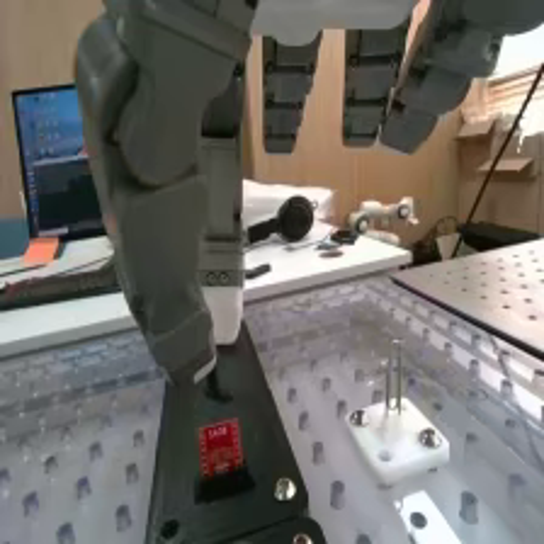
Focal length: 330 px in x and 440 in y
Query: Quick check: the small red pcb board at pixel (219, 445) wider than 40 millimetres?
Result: no
